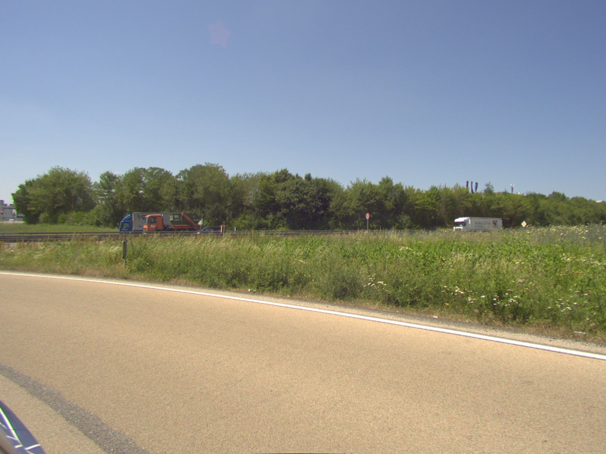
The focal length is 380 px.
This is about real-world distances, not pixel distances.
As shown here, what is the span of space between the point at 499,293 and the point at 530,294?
42cm

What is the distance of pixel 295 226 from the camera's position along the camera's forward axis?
7917 cm

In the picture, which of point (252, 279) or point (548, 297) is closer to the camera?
point (548, 297)

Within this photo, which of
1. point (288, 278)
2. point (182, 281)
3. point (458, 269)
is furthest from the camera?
point (182, 281)

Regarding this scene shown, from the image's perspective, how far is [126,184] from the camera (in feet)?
258

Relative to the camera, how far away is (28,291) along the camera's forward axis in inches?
340

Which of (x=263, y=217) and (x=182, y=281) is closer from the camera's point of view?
(x=182, y=281)

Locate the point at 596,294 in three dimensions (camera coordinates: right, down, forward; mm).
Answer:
(4132, 926, 5329)

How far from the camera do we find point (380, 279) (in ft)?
24.4

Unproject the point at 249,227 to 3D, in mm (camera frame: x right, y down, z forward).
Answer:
(-11212, 34, 78180)

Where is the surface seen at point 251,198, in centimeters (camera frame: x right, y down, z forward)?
(-1074, -591, 7880)

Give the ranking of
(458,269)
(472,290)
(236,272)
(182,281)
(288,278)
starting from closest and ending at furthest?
1. (472,290)
2. (458,269)
3. (288,278)
4. (236,272)
5. (182,281)

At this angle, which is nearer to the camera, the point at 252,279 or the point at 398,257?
the point at 252,279

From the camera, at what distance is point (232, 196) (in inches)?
3133

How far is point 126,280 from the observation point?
10.1m

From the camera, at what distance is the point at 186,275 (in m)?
9.89

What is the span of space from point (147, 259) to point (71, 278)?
1.98m

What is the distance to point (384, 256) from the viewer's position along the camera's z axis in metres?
9.63

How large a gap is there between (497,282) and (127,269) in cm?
917

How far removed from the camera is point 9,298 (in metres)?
7.88

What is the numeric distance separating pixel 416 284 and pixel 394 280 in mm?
533

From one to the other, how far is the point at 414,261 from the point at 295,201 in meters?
70.3

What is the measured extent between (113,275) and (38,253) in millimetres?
8689
